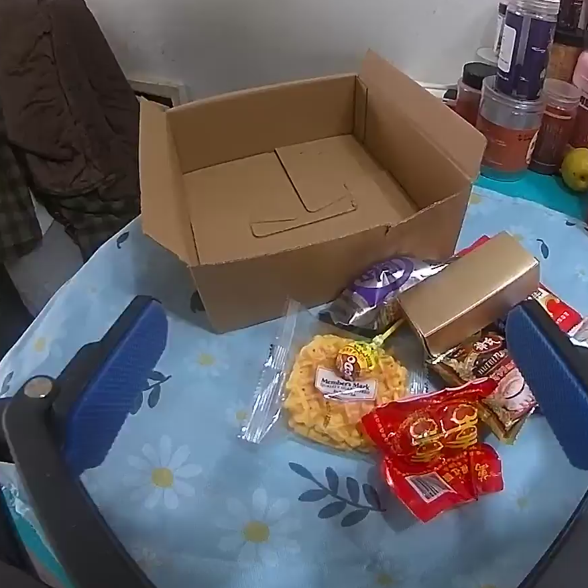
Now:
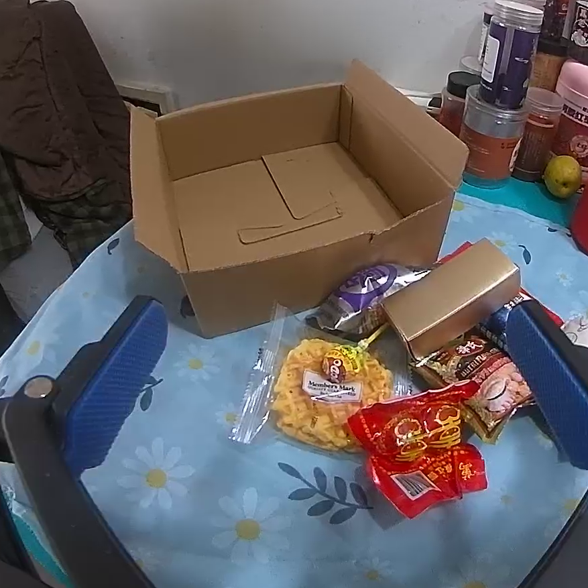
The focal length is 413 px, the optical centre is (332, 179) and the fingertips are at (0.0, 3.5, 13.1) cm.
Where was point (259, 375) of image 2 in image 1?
[271, 372]
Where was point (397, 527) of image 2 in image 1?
[410, 530]
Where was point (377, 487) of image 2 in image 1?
[391, 489]
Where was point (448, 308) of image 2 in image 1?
[466, 303]
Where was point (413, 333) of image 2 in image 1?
[429, 329]
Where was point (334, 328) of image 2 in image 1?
[349, 323]
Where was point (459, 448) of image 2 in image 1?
[475, 449]
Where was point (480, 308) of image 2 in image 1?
[498, 303]
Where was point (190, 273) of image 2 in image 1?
[200, 267]
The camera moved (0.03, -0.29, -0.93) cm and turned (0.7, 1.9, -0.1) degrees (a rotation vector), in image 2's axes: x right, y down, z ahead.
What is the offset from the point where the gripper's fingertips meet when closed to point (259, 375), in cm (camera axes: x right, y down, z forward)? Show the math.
Match in image 1: (271, 372)
Lens distortion: too large to triangulate
Depth: about 25.3 cm
Right of the camera: about -4.9 cm
Down from the camera: about 13.2 cm
Offset = (right, down, depth) - fingertips = (-4.9, 13.2, 25.3) - (0.0, 3.5, 13.1) = (-4.9, 9.7, 12.2) cm
Between the fingers? no
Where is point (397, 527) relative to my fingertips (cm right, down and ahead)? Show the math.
Match in image 1: (410, 530)
Lens distortion: too large to triangulate
Depth: about 18.9 cm
Right of the camera: about 4.1 cm
Down from the camera: about 22.0 cm
Offset = (right, down, depth) - fingertips = (4.1, 22.0, 18.9) - (0.0, 3.5, 13.1) = (4.1, 18.5, 5.8) cm
Between the fingers? no
